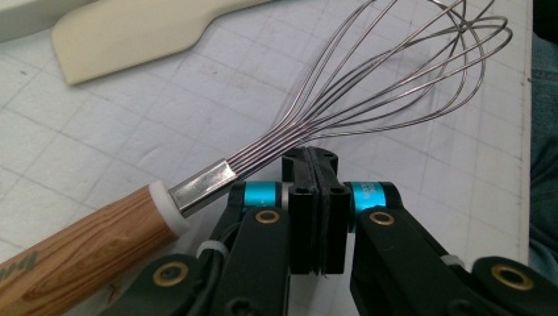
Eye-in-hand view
### I want to know how far point (58, 206) is from the camera.
0.098 m

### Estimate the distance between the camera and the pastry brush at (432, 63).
I don't see a pastry brush.

### Length of the straight line joining point (101, 30) and the whisk handle at (73, 253)?
0.095 m

